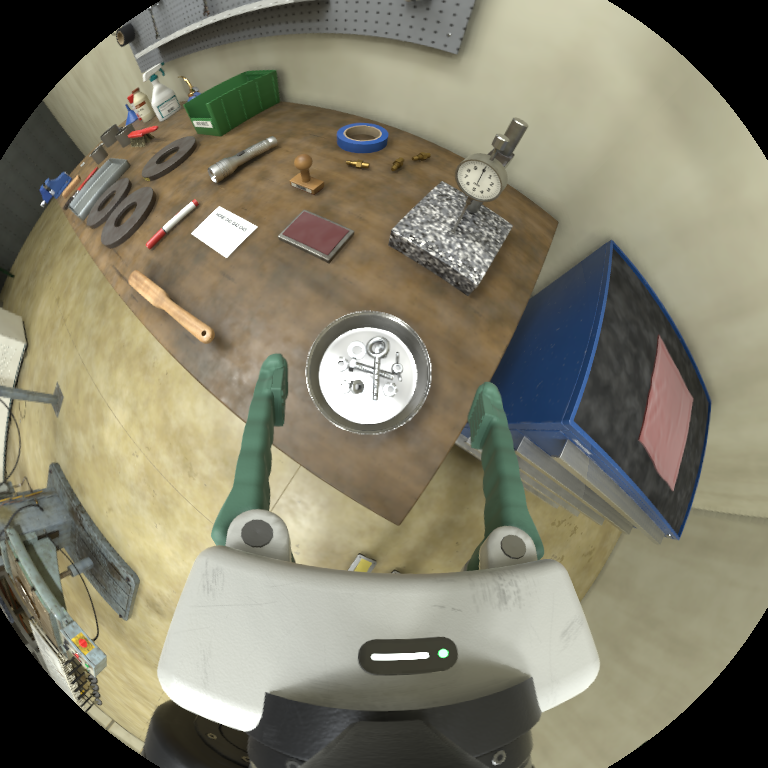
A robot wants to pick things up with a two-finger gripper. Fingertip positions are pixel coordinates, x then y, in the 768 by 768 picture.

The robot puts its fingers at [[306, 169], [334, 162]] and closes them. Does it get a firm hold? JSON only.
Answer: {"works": false, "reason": "finger_hits_object"}

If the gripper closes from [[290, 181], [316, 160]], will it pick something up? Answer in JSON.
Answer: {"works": true}

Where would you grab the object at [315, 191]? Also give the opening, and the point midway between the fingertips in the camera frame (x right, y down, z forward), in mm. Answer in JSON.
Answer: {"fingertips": [[289, 171], [318, 164]], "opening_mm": 51, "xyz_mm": [-138, -374, 343]}

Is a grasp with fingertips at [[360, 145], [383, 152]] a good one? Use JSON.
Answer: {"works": true}

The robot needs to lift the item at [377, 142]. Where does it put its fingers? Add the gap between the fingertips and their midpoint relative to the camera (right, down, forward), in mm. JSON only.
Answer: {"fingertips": [[367, 138], [395, 136]], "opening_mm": 67, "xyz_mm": [-6, -555, 422]}

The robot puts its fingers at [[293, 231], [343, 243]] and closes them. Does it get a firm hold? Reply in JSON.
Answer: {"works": false, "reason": "too_narrow"}

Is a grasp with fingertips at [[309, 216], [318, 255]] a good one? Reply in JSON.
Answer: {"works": false, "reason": "too_narrow"}

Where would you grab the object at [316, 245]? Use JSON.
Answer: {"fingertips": [[298, 255], [332, 218]]}

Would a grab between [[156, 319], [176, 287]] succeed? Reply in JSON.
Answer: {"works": true}

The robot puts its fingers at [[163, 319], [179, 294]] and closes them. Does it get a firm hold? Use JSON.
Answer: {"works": true}

